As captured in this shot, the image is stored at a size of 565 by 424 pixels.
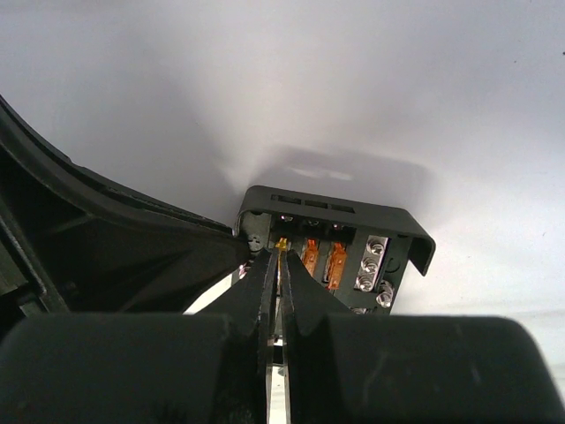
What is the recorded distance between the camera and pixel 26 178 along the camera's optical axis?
85 millimetres

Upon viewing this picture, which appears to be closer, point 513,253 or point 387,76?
point 387,76

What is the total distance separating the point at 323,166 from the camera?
169mm

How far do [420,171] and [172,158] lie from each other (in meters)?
0.121

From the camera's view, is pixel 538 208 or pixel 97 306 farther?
pixel 538 208

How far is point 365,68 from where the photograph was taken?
152mm

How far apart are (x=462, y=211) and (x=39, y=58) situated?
21.2 cm

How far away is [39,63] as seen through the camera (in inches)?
6.02

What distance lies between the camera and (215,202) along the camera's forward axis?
17.7 cm

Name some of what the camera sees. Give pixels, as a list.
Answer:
- yellow fuse (282, 243)

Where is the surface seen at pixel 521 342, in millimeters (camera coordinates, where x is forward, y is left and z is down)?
(32, -22, 12)

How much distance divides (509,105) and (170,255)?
16.2 cm

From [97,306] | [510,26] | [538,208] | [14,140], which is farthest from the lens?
[538,208]

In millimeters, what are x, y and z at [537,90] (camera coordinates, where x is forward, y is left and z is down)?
(154, -113, -56)

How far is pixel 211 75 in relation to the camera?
15.4 centimetres

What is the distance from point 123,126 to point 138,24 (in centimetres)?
4.5

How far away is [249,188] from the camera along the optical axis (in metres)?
0.168

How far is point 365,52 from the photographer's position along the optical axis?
14.9 cm
